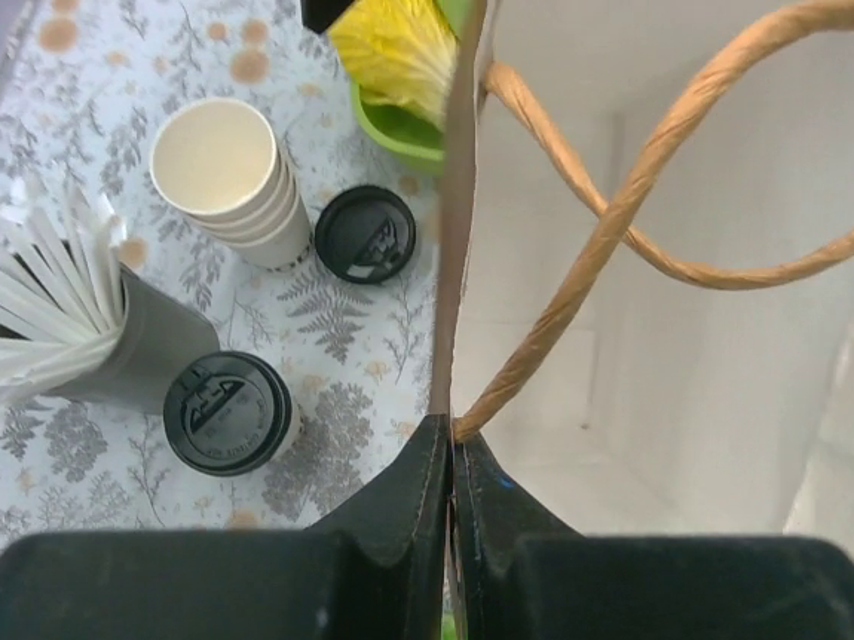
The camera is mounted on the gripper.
How wide is the black lid located at column 227, row 407, so I know how far to open the claw in m? Round it. Leave out the unit.
0.09
Say the depth of the black lid located at column 227, row 407. In m, please. Round it. Leave out the unit.
0.41
